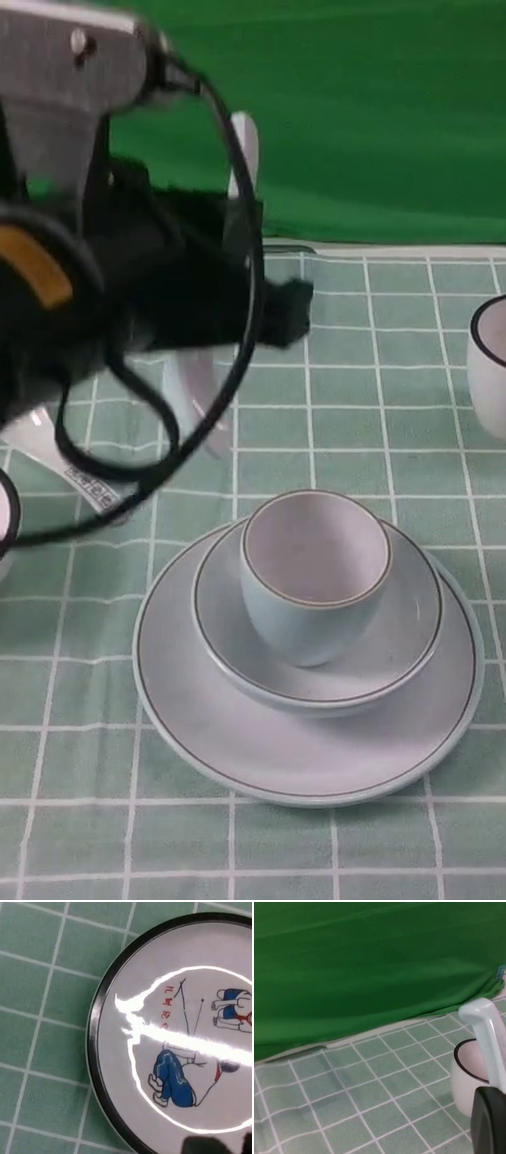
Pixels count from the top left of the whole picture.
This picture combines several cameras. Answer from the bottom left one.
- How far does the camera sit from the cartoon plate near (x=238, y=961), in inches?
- about 16.6 inches
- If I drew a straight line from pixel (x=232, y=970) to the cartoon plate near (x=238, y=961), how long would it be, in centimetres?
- about 0.7 centimetres
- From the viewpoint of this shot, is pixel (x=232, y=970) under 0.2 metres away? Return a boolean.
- false
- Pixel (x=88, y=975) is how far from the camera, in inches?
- about 15.6 inches
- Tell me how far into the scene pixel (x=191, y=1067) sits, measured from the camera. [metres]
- about 0.407 metres
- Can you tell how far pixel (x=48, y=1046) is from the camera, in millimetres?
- about 383 millimetres
